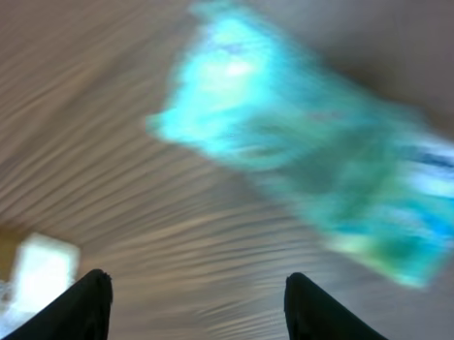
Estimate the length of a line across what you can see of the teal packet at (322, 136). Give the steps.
Real size ≈ 7.9 cm
Opposite edges: (283, 202), (354, 84)
Size in the image = √((354 − 283)² + (202 − 84)²) = 138 px
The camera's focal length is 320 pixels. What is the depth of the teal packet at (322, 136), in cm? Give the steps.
Distance = focal length × real size / size in the image = 320 × 7.9 / 138 = 18.3 cm
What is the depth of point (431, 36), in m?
0.150
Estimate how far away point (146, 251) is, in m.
0.246
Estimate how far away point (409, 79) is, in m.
0.159
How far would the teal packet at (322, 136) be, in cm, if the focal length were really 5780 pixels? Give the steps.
Distance = focal length × real size / size in the image = 5780 × 7.9 / 138 = 330.9 cm
